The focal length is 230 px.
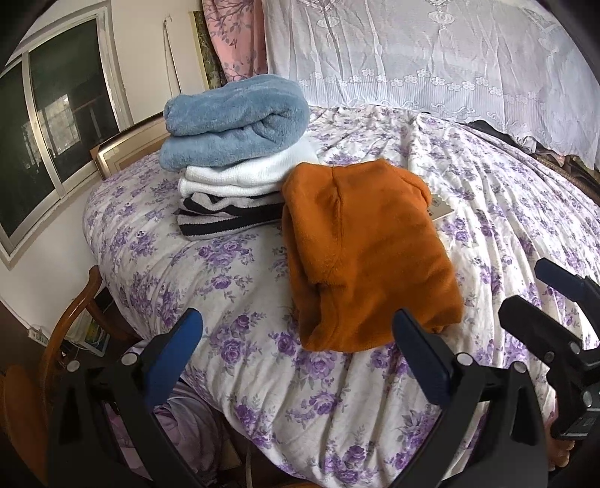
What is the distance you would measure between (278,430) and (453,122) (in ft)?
2.955

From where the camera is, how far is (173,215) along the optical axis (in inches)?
14.68

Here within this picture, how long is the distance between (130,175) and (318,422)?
32.68 inches

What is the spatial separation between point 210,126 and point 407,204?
0.231 meters

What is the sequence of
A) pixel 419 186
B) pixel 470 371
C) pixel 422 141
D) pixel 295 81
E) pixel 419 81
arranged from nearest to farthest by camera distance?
pixel 470 371 < pixel 419 186 < pixel 422 141 < pixel 419 81 < pixel 295 81

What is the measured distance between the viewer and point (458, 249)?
0.231 m

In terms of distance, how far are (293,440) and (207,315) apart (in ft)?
0.492

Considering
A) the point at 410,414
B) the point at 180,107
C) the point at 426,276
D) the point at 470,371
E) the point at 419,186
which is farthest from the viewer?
the point at 419,186

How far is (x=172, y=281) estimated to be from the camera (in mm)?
268

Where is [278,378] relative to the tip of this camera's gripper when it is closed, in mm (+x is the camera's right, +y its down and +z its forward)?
(-16, 73, 38)

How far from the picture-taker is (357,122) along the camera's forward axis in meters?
0.660

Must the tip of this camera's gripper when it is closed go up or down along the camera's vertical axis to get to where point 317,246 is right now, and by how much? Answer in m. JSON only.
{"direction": "up", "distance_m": 0.035}

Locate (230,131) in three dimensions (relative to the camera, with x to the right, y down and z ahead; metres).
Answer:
(-0.075, -0.129, 0.229)

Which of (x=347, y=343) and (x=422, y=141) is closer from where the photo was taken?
(x=347, y=343)

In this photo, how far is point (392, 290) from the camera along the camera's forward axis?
182 millimetres

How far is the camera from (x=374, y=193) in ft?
0.768

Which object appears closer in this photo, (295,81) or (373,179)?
(373,179)

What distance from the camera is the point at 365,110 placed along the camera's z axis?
2.360ft

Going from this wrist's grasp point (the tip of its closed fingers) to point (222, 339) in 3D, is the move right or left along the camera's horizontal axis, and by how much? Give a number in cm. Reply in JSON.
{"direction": "left", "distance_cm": 7.1}

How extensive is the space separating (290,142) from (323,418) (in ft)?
0.872

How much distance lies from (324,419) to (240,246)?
218 millimetres

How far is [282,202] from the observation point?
0.966 feet

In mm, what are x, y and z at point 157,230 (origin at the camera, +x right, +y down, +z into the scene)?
(-243, -29, 351)

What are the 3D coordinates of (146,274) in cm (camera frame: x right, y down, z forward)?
(-22.6, 4.1, 29.4)

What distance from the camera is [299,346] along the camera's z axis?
18.3cm

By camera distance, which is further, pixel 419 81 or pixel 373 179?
pixel 419 81

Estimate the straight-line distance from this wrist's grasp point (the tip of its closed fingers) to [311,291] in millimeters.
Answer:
60
